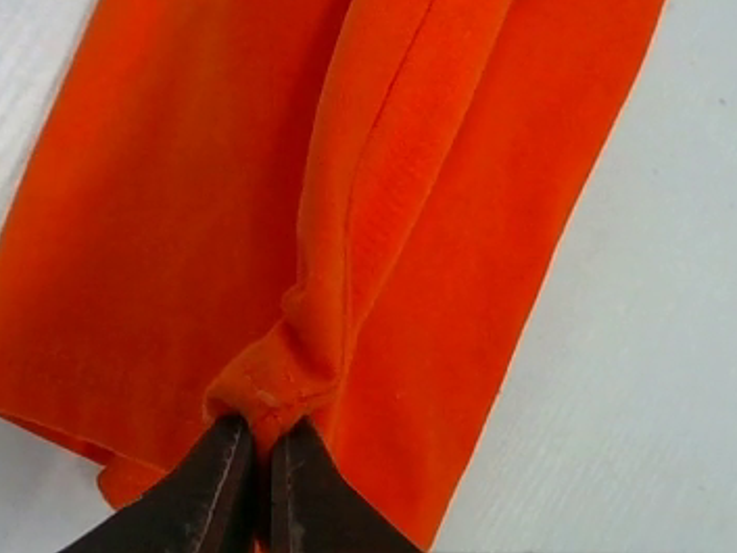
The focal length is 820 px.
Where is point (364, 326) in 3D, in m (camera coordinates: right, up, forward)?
(-0.002, -0.015, 0.244)

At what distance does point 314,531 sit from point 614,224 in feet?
0.731

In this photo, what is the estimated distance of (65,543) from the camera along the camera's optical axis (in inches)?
8.84

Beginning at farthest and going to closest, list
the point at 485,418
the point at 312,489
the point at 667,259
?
the point at 667,259
the point at 485,418
the point at 312,489

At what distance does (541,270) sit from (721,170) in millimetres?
81

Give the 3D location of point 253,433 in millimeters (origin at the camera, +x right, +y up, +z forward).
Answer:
(-18, -25, 127)

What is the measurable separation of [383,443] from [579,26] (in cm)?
14.6

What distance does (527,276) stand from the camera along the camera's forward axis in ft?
0.888

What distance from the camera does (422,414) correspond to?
255 millimetres

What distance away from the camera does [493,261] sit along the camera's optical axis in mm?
264

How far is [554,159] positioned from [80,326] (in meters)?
0.156

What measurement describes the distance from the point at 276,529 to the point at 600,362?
0.217 m

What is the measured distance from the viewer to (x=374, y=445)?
24.9cm

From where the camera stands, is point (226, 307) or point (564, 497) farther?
point (564, 497)

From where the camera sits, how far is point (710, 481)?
1.005ft

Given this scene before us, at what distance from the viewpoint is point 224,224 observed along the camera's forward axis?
0.743 ft

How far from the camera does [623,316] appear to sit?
290 millimetres

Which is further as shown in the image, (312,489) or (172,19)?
(172,19)

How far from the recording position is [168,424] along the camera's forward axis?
22.0 cm

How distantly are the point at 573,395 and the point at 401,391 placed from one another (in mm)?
68

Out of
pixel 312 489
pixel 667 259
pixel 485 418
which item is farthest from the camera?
pixel 667 259

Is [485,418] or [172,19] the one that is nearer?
[172,19]

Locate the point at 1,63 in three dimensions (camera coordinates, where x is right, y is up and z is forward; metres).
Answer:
(-0.098, 0.057, 0.214)
